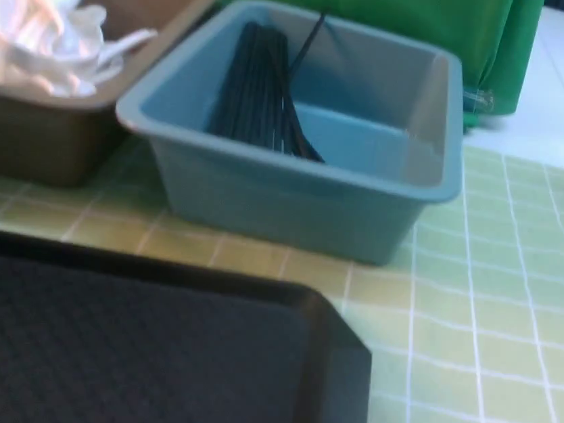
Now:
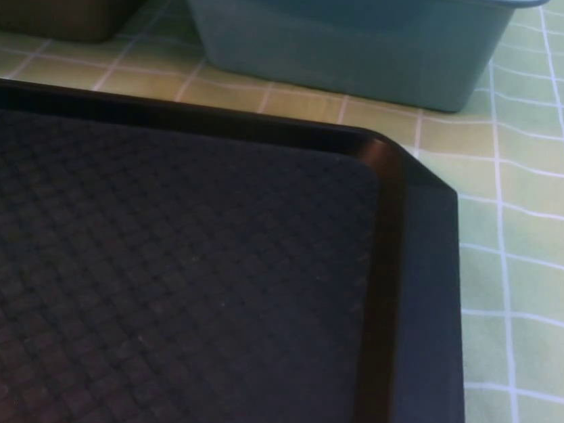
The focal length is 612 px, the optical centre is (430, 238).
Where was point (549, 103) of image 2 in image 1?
[461, 259]
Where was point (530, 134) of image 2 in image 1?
[443, 287]
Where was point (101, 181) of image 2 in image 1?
[69, 327]
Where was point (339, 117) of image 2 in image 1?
[281, 270]
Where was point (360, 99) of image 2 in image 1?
[300, 250]
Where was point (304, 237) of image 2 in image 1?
[240, 384]
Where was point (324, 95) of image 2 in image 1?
[269, 246]
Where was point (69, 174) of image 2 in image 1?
[41, 319]
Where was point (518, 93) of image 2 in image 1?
[437, 247]
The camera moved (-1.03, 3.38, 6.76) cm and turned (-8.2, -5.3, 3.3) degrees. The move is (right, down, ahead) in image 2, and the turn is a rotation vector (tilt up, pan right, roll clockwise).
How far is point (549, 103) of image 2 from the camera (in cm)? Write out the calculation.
In image 1: (461, 259)
Lens distortion: small
Without the rotation = (461, 259) rotated by (8.2, 5.3, -3.3) degrees = (517, 167)
Parallax in y = 167 - 103 = 64 px
Pixels from centre = 167 - 238 = -71 px
Depth = (focal length * move down - pixels from centre * move ahead) / parallax = (612 * 3.38 - (-71) * 6.76) / 64 = (2068.56 - (-479.96)) / 64 = 2548.52 / 64 = 39.8 cm
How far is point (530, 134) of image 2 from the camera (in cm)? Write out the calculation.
In image 1: (443, 287)
Lens distortion: small
Without the rotation = (443, 287) rotated by (8.2, 5.3, -3.3) degrees = (500, 197)
Parallax in y = 197 - 134 = 63 px
Pixels from centre = 197 - 238 = -41 px
Depth = (focal length * move down - pixels from centre * move ahead) / parallax = (612 * 3.38 - (-41) * 6.76) / 63 = (2068.56 - (-277.16)) / 63 = 2345.72 / 63 = 37.2 cm
